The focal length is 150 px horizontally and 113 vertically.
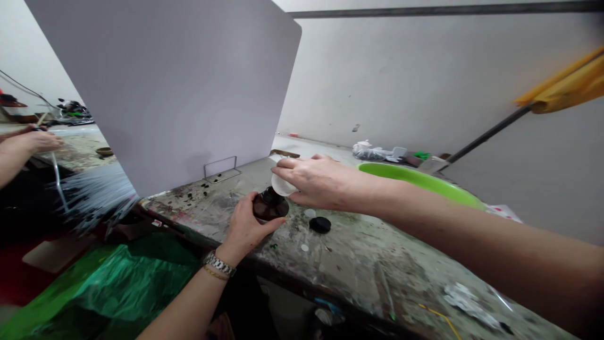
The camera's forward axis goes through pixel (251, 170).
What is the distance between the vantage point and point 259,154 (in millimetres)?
689

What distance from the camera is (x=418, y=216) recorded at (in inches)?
4.76

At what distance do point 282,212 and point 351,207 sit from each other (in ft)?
0.53

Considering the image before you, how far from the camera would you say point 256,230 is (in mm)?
262

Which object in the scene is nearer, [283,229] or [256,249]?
[256,249]

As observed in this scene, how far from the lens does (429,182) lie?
499 mm

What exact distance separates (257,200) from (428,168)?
1.15 metres

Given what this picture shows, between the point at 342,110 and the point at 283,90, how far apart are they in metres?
0.75

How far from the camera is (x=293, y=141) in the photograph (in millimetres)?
1175

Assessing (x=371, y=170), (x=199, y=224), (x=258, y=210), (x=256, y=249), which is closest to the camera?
(x=258, y=210)

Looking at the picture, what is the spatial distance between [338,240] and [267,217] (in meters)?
0.24

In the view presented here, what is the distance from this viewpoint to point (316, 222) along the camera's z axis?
393mm

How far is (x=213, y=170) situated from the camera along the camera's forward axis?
1.812 ft

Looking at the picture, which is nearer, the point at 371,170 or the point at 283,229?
the point at 283,229

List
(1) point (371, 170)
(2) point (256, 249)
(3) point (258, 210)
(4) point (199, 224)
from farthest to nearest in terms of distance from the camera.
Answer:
(1) point (371, 170) > (4) point (199, 224) > (2) point (256, 249) > (3) point (258, 210)

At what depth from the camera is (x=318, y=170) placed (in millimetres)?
179

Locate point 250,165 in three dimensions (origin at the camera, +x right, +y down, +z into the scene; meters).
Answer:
(-0.006, -0.029, 0.678)

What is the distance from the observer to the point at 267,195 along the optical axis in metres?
0.28

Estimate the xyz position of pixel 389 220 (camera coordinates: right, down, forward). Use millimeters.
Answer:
(125, 61, 134)

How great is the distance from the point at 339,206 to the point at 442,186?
0.63 metres

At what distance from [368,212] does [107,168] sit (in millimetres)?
715

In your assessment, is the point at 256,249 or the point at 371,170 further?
the point at 371,170

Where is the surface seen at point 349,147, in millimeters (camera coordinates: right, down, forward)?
(775, -239, 1167)
